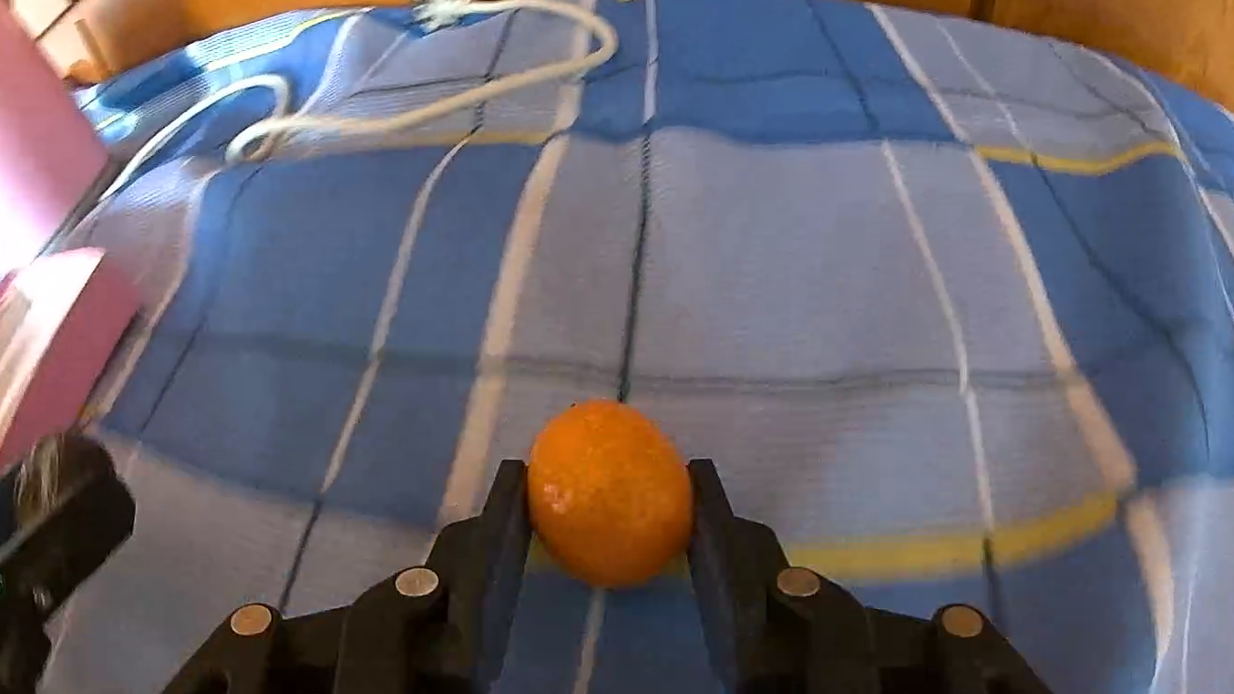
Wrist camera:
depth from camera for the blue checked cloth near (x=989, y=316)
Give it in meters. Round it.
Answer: It's 0.14 m away.
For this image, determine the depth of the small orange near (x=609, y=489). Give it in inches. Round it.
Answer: It's about 4 in away.
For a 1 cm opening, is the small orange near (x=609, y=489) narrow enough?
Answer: No.
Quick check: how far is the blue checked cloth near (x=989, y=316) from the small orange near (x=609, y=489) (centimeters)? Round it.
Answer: Straight line: 12 cm.
